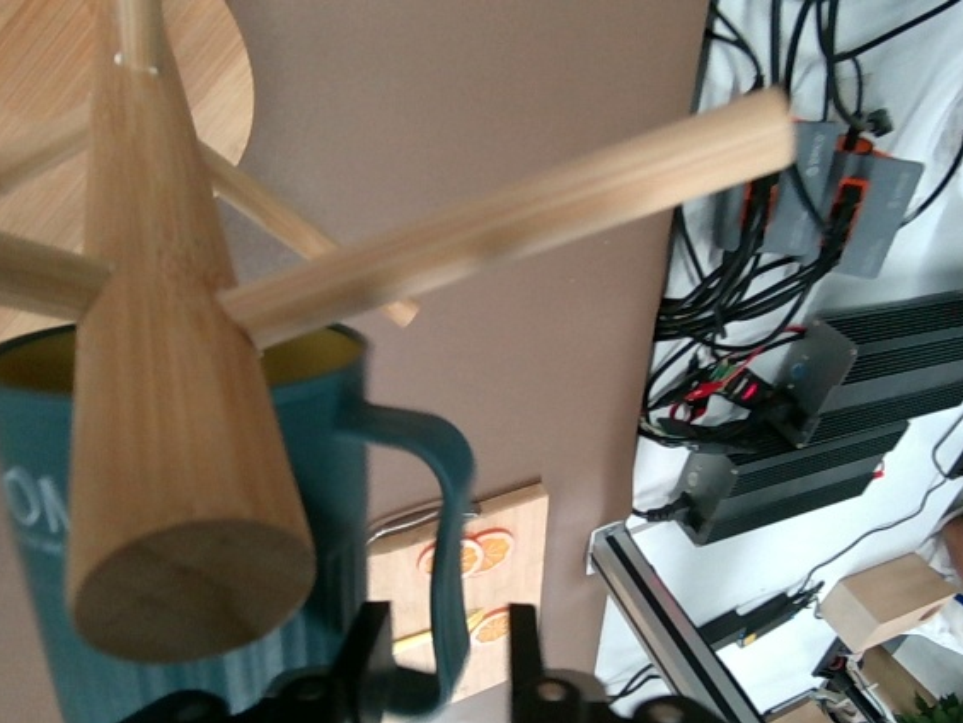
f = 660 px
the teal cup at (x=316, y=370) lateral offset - left 2.1 centimeters
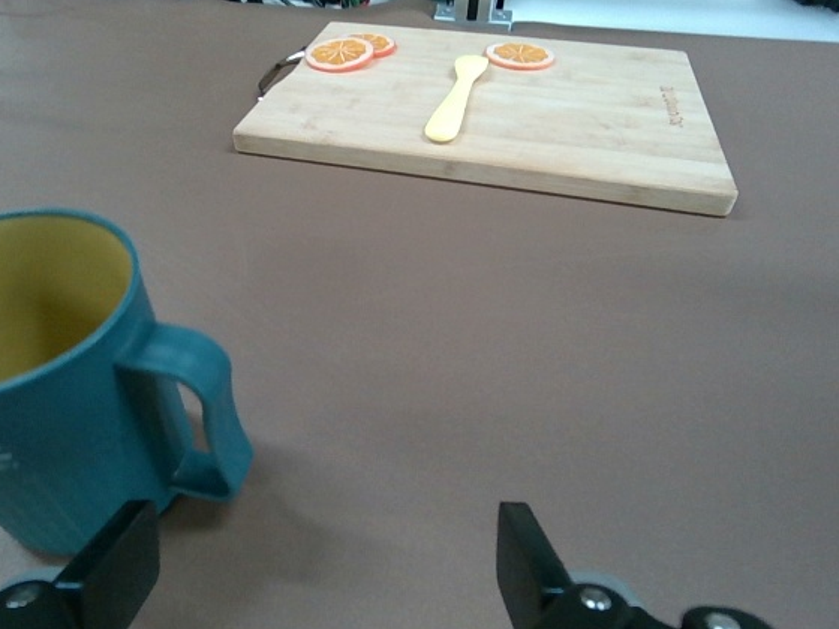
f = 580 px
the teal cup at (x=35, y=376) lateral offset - left 7.3 centimeters
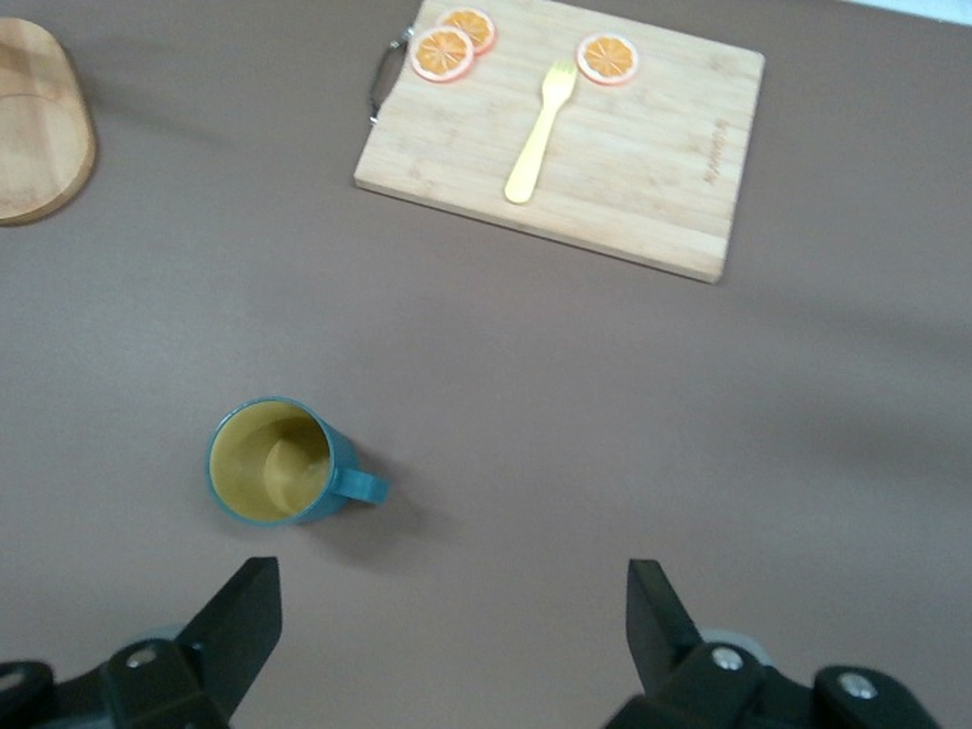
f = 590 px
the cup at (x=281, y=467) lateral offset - left 15.0 centimeters
